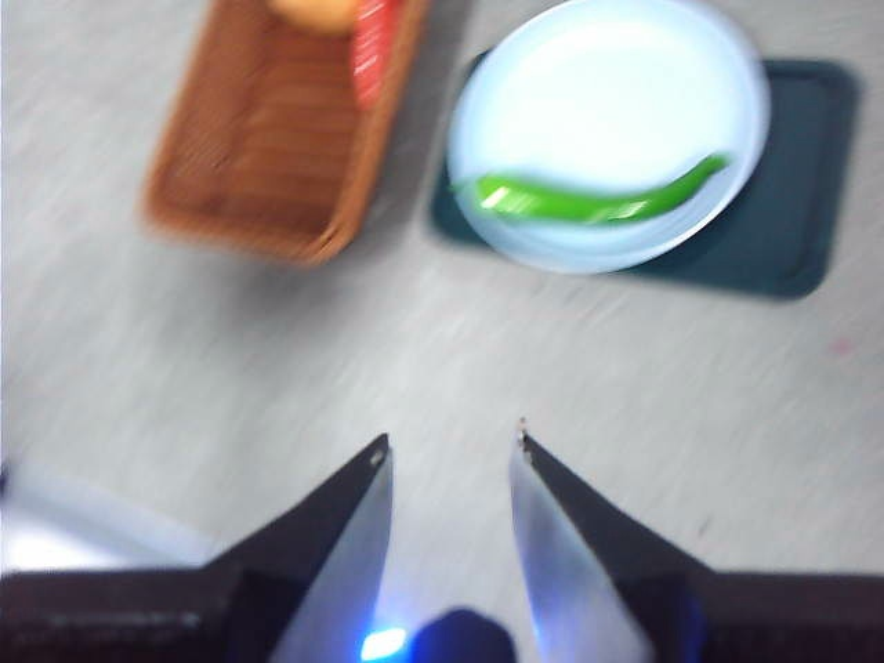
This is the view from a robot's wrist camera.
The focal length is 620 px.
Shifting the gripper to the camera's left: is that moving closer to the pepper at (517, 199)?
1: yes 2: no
2
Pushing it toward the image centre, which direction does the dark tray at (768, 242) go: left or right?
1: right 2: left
2
